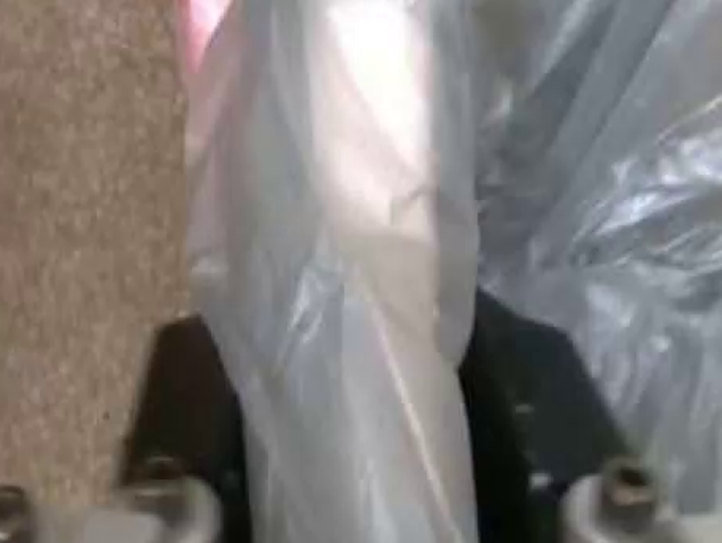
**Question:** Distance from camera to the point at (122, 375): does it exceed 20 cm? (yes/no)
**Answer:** Yes

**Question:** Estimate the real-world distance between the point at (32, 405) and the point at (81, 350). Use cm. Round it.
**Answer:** 3 cm

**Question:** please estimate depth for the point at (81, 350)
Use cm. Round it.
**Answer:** 34 cm

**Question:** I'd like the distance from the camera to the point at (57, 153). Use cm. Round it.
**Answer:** 37 cm

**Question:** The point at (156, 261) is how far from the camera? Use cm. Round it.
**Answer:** 36 cm

